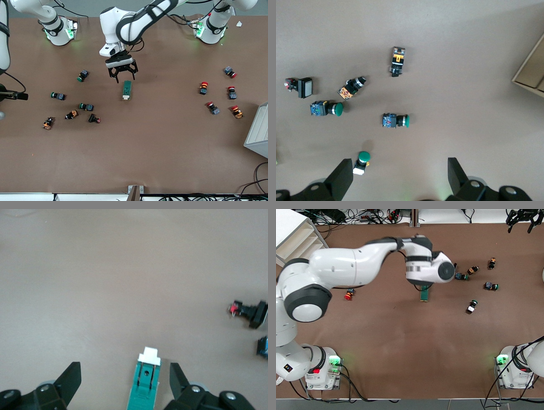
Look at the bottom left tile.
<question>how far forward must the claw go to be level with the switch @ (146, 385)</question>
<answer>approx. 10.4 centimetres</answer>
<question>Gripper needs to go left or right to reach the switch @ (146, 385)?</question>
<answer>right</answer>
